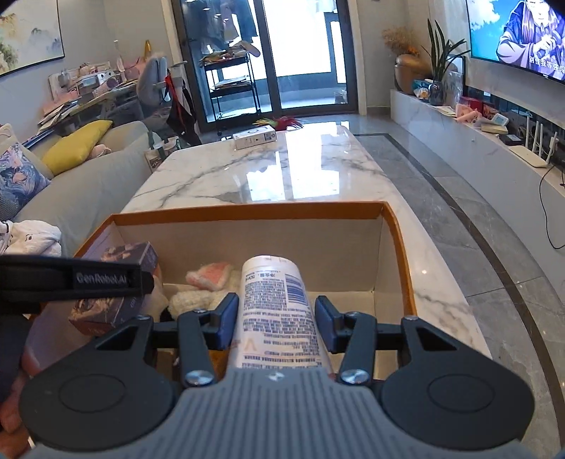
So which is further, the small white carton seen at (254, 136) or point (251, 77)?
Point (251, 77).
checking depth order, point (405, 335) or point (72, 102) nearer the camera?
Point (405, 335).
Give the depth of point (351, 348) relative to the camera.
About 0.07 m.
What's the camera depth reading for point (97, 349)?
About 0.06 m.
